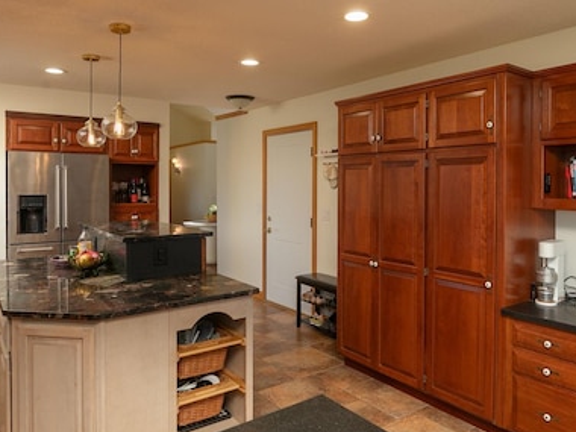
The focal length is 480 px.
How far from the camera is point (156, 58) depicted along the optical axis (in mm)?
3793

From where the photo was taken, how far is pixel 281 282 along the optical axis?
5758 millimetres

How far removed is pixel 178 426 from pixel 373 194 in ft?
6.66

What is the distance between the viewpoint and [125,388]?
2290 millimetres

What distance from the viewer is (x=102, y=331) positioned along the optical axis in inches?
86.8

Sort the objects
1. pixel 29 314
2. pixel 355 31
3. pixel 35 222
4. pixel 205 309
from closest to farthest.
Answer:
pixel 29 314
pixel 205 309
pixel 355 31
pixel 35 222

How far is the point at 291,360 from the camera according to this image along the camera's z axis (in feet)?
13.4

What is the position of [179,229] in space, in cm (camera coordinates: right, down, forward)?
(-74, 10, 330)

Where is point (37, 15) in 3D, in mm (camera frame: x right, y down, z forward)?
(-1481, -1179, 2886)

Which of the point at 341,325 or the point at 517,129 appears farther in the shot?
the point at 341,325

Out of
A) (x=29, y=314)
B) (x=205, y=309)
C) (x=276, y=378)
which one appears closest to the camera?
(x=29, y=314)

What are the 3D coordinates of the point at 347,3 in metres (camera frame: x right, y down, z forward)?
(0.33, -1.17, 2.67)

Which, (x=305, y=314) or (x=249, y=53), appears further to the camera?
(x=305, y=314)

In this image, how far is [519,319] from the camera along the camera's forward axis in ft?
8.76

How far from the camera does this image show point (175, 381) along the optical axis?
96.0 inches

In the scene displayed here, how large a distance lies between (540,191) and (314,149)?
2620 mm

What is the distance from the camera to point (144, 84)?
186 inches

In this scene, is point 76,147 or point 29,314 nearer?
point 29,314

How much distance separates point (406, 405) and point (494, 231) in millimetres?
1349

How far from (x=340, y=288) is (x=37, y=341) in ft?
7.62

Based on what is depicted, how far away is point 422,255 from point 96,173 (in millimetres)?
3562

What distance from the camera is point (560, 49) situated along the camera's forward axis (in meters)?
3.08

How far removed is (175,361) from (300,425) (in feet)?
4.70
